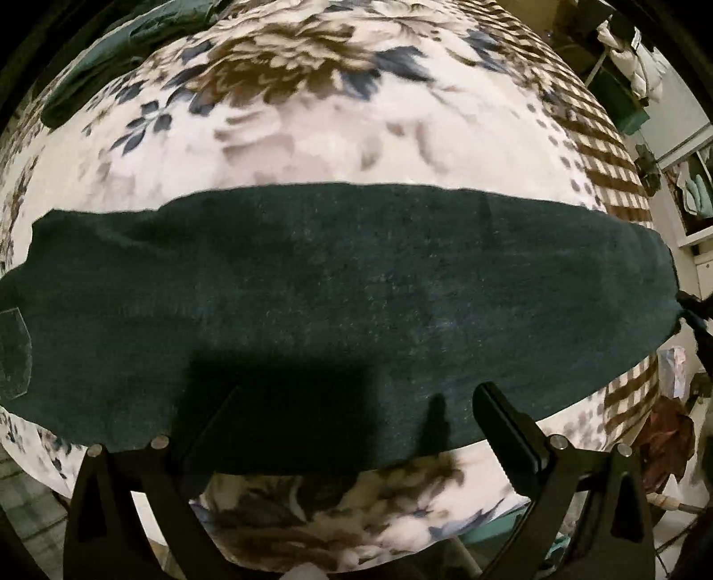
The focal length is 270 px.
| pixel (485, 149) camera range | 0.134 m. |
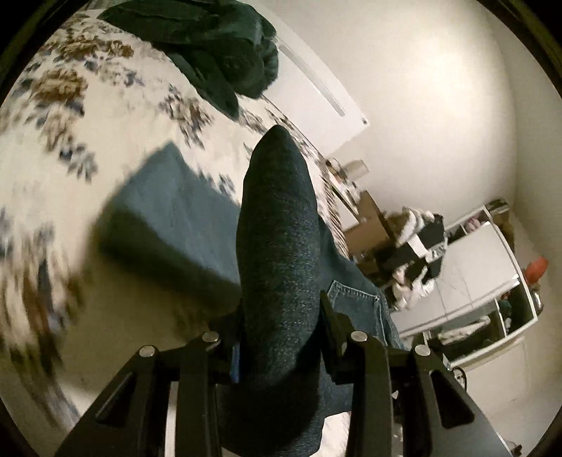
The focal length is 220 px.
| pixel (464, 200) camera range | 1.894 m. |
